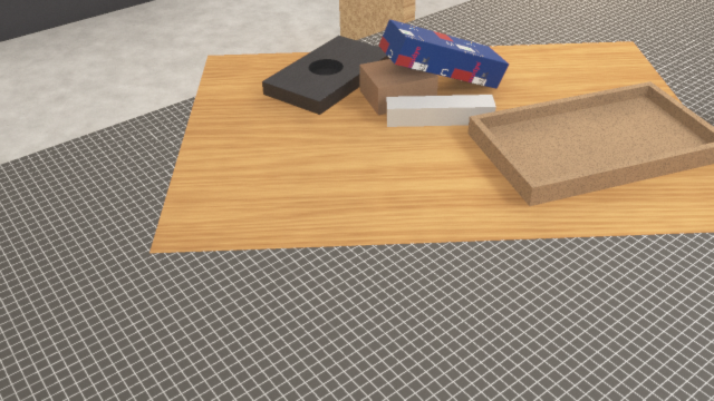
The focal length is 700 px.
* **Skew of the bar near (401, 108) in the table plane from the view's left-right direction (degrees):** 1 deg
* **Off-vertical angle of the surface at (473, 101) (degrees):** 89 deg
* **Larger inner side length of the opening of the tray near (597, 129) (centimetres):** 22.1 cm
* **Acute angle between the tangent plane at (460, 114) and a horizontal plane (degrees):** 90 deg
